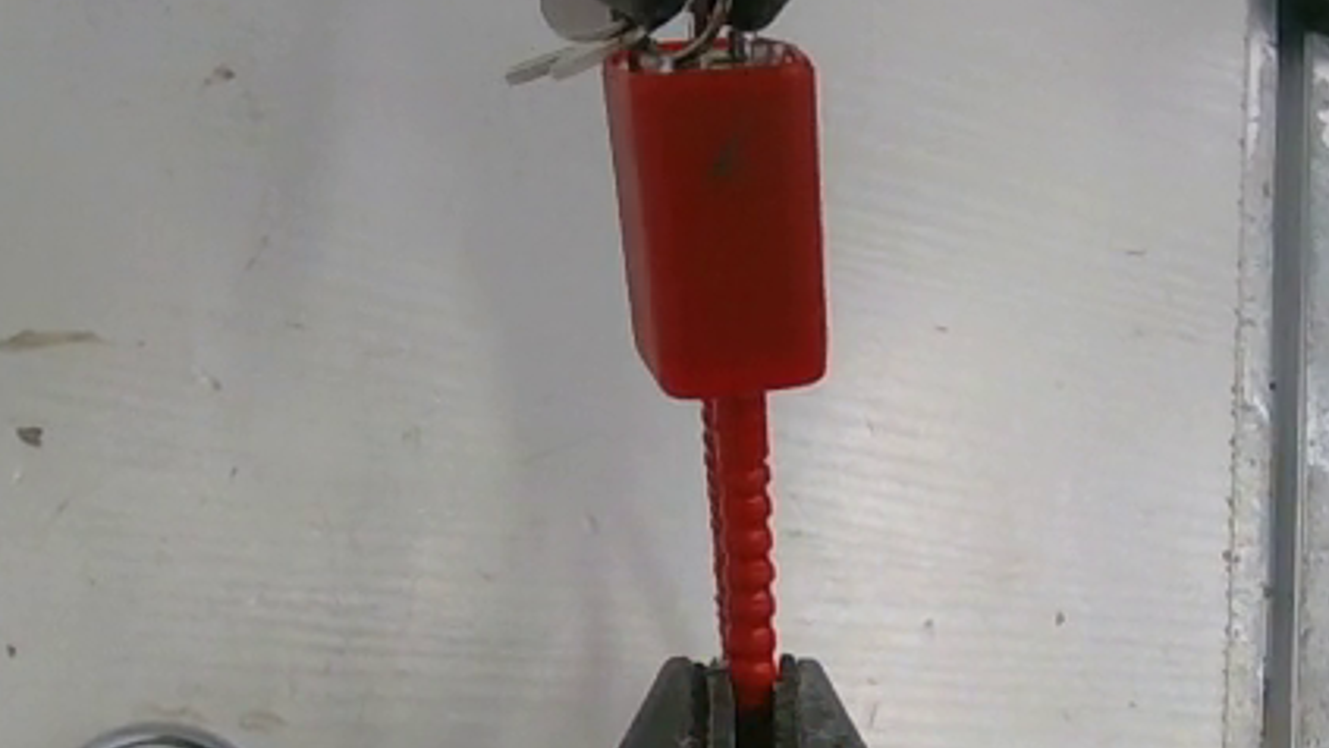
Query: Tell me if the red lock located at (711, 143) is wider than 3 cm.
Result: No.
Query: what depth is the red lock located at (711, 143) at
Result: About 108 mm.
